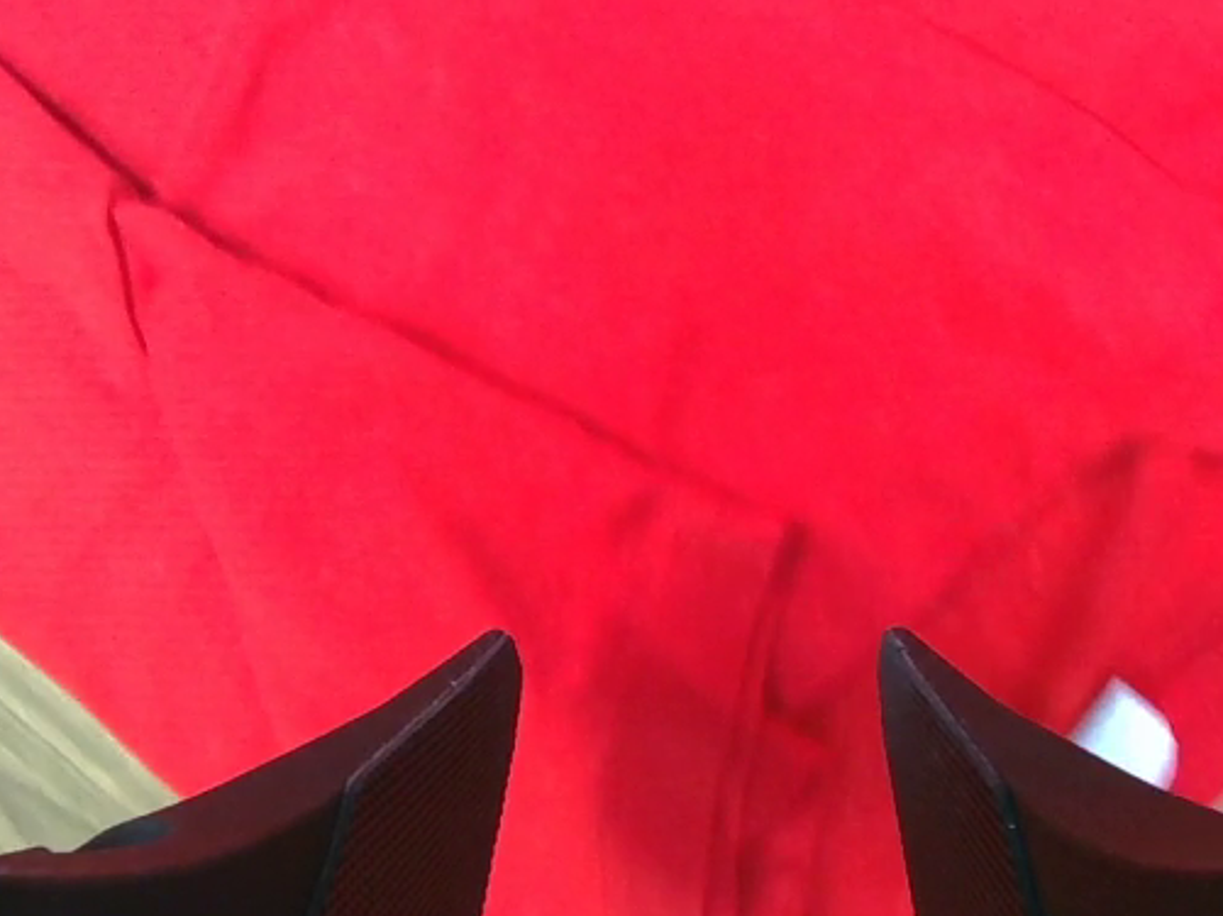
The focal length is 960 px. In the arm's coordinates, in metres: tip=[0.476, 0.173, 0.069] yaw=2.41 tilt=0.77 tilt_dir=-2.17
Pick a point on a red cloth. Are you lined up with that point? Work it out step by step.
Red cloth: at (689, 313)
Going straight down, the gripper lands at: (728, 605)
Gap right in the picture ≈ -0.008 m
Gap up in the picture ≈ 0.056 m
Picture right, in the arm's axes = (cos(yaw), sin(yaw)) = (cos(2.41), sin(2.41)) = (-0.744, 0.668)
Picture up, in the arm's axes = (-sin(yaw), cos(yaw)) = (-0.668, -0.744)
Move = gap right × picture right + gap up × picture up = -0.008 × (-0.744, 0.668) + 0.056 × (-0.668, -0.744) = (-0.031, -0.047) m
Target = tip + move = (0.476, 0.173) + (-0.031, -0.047) = (0.445, 0.126) m
Distance to move = √((-0.031)² + (-0.047)²) = 0.056 m
Lined up (within 0.02 m)? 0.056 ≥ 0.02, so no
